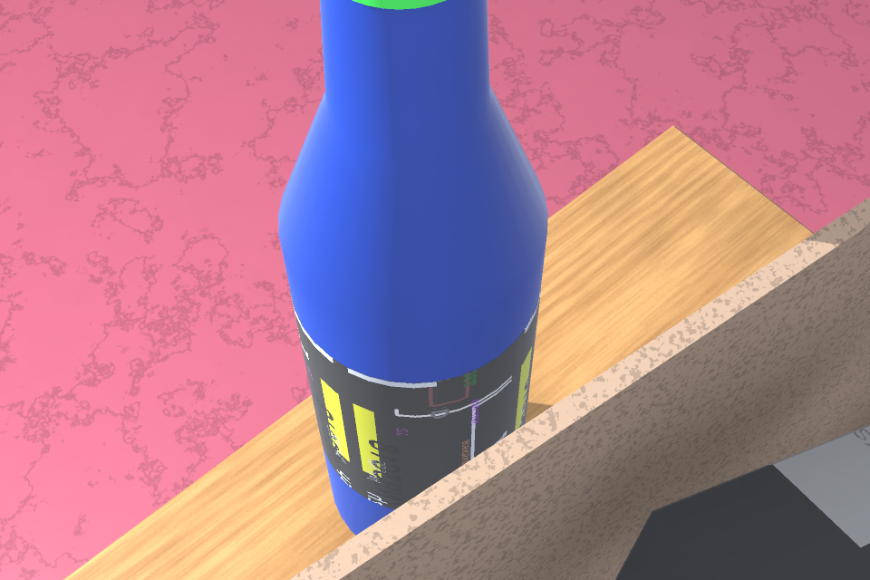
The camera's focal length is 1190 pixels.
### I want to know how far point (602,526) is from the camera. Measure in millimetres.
~264 mm

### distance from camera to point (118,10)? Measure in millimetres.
~1830 mm

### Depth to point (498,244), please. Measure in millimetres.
~244 mm

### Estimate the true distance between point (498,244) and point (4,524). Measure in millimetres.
~1274 mm

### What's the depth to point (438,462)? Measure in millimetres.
~304 mm

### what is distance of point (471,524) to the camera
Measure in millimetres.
~207 mm

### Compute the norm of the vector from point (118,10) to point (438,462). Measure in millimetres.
~1670 mm

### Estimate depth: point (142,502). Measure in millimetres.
~1389 mm

